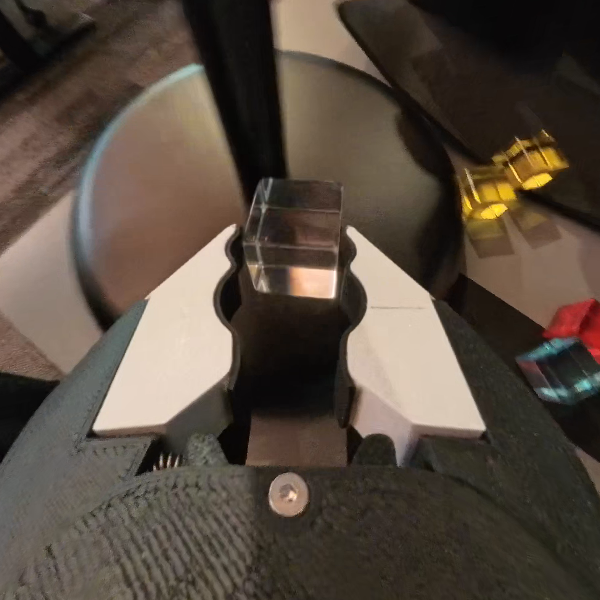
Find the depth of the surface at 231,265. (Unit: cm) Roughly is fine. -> Estimated at 11 cm.
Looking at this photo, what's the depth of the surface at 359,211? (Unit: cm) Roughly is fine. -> Approximately 19 cm.
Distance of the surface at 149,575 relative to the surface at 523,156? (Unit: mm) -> Looks like 259 mm.
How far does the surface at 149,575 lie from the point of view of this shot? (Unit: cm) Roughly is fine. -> Looks like 5 cm.
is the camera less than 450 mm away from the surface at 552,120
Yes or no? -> Yes.
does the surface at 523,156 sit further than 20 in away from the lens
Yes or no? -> No.
